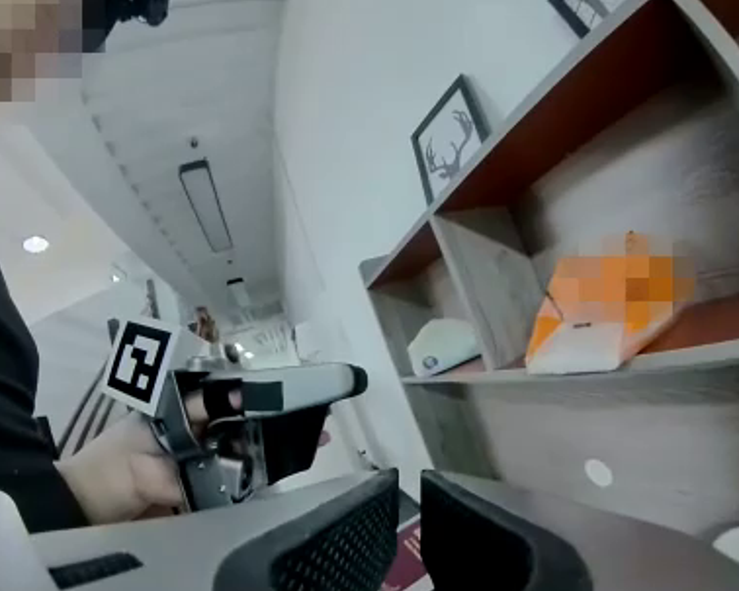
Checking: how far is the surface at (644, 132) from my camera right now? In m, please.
about 0.201 meters

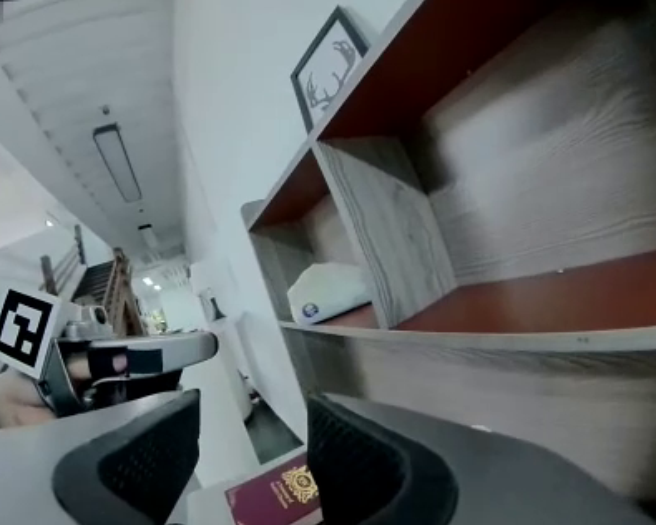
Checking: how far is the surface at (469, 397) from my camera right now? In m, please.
about 0.327 meters

